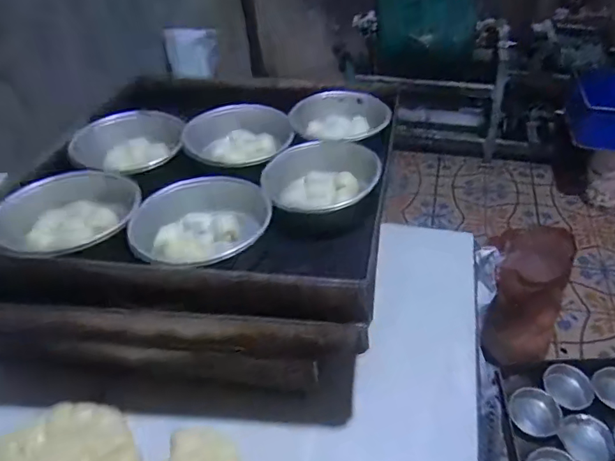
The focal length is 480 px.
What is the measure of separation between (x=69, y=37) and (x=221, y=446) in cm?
169.6

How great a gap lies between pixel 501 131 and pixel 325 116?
1.997 m

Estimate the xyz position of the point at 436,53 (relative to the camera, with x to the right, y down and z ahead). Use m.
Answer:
(0.670, -0.912, 2.433)

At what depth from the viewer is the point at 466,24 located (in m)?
2.296

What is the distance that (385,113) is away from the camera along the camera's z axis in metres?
0.742

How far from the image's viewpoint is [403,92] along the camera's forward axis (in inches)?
100.90

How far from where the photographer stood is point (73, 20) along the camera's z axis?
1849mm

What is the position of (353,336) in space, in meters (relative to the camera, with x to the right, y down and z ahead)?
(0.053, 0.116, 0.522)

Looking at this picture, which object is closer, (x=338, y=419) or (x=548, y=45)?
(x=338, y=419)

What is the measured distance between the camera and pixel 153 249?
1.998 feet

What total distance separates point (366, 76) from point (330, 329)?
225.4 centimetres

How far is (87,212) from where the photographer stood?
67.2 cm

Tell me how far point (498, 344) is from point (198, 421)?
1.172m

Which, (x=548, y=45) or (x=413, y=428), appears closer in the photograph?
(x=413, y=428)

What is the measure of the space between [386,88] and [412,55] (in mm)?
212

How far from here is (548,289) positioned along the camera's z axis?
4.829ft

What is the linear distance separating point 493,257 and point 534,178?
1.408 m

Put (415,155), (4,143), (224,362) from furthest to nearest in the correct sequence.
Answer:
(415,155) > (4,143) > (224,362)

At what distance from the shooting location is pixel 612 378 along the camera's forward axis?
1505 millimetres

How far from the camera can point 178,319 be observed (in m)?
0.583

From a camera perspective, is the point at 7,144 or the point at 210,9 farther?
the point at 210,9

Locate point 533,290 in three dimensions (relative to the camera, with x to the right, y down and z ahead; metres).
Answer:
(0.743, 0.196, 1.483)

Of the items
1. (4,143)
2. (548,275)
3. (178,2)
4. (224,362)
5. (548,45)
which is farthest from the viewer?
(178,2)
